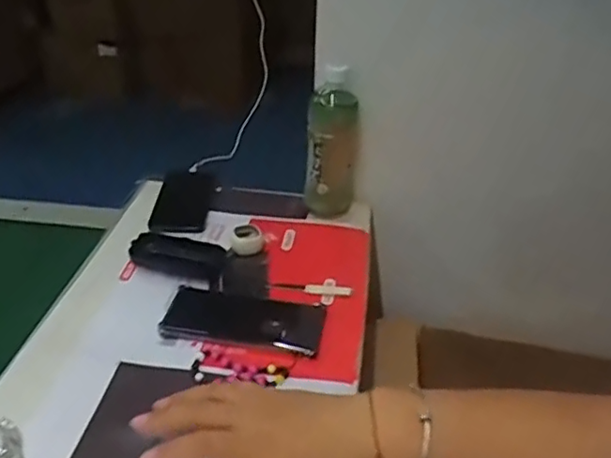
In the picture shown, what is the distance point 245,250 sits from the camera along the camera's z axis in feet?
2.512

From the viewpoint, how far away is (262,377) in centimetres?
59.4

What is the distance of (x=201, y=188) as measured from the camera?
0.885 m

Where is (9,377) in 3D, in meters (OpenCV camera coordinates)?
(-0.283, 0.142, 0.592)

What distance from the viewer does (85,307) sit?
0.673 m

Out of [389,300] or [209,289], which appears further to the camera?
[389,300]

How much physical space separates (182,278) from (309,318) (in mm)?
159

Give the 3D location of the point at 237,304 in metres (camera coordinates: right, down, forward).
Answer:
(-0.076, 0.085, 0.693)

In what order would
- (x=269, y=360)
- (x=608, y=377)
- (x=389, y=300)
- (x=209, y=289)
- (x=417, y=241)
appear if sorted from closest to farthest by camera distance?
(x=269, y=360)
(x=209, y=289)
(x=608, y=377)
(x=417, y=241)
(x=389, y=300)

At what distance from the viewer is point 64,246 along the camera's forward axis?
894 mm

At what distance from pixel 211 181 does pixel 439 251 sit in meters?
0.359

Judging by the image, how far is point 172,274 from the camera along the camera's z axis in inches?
28.51

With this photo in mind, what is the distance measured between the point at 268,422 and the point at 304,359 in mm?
201

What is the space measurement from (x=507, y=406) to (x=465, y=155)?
0.345m

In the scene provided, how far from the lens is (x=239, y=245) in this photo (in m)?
0.762

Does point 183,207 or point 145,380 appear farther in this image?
point 183,207

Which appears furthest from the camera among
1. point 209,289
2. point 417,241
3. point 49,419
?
point 417,241

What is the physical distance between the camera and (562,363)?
2.751 feet

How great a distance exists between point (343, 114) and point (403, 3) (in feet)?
0.691

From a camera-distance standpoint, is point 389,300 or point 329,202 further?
point 389,300

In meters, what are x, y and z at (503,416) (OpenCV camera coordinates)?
(0.135, 0.127, 0.420)

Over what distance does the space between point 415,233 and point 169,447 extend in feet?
1.984

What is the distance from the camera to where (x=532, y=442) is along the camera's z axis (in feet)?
1.363
